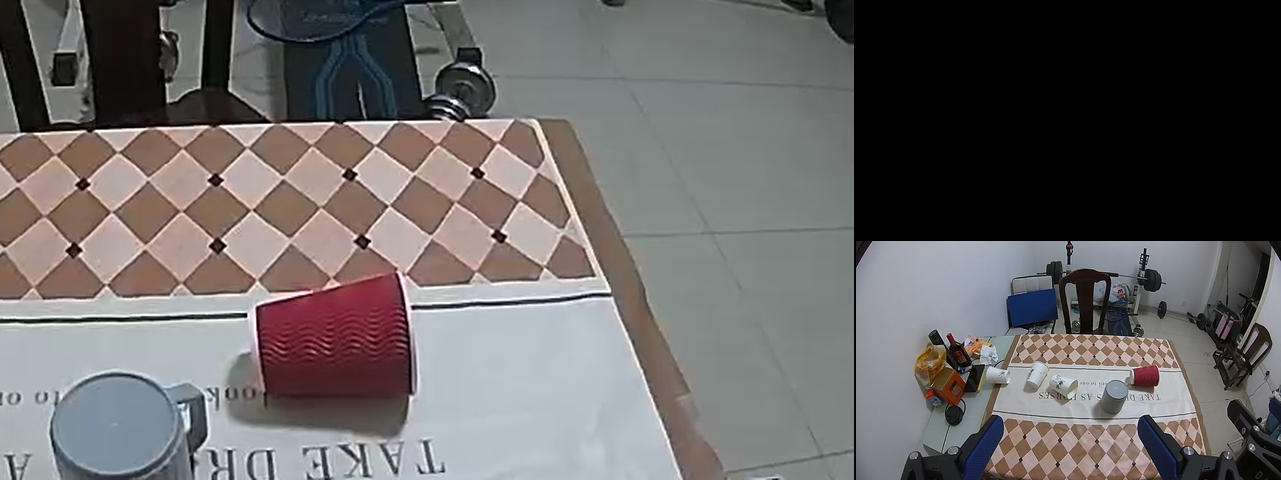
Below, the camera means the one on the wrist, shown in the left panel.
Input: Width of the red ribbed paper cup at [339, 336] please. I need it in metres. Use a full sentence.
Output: A grasp on the red ribbed paper cup at [339, 336] requires a jaw opening of about 0.100 m.
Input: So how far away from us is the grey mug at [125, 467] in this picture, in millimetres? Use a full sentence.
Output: The depth of the grey mug at [125, 467] is 466 mm.
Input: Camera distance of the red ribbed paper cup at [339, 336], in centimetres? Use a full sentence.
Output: The camera sees the red ribbed paper cup at [339, 336] at a depth of 58.1 cm.
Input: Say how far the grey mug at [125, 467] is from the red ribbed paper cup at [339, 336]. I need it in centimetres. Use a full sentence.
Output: The direct distance between the grey mug at [125, 467] and the red ribbed paper cup at [339, 336] works out to 17.1 cm.
